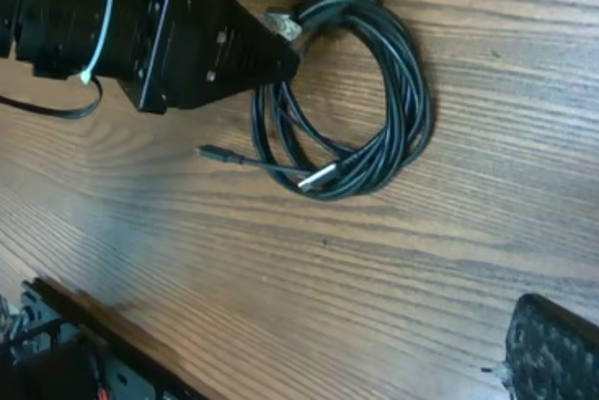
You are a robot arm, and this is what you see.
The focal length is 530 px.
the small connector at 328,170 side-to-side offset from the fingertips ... 4.7 centimetres to the right
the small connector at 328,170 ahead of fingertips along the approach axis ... 22.7 centimetres
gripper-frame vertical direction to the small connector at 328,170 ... down
